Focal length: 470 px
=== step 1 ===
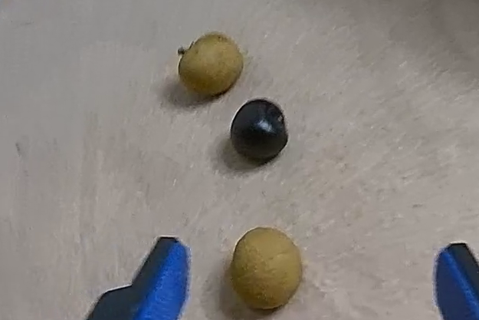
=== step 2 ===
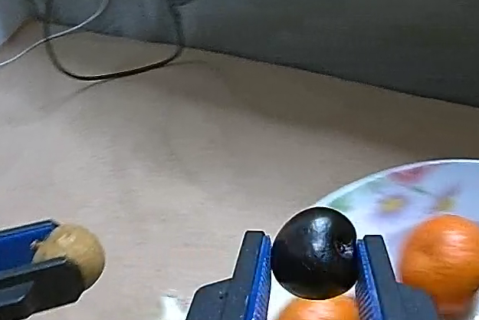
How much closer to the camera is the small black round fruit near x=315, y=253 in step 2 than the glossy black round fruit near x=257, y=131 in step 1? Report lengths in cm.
7.4 cm
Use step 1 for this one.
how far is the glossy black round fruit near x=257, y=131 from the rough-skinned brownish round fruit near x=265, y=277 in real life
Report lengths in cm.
approx. 6.1 cm
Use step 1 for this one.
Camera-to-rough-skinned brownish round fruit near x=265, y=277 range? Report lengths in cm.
approx. 14.6 cm
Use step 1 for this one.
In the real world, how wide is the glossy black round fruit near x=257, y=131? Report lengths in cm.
approx. 2.5 cm
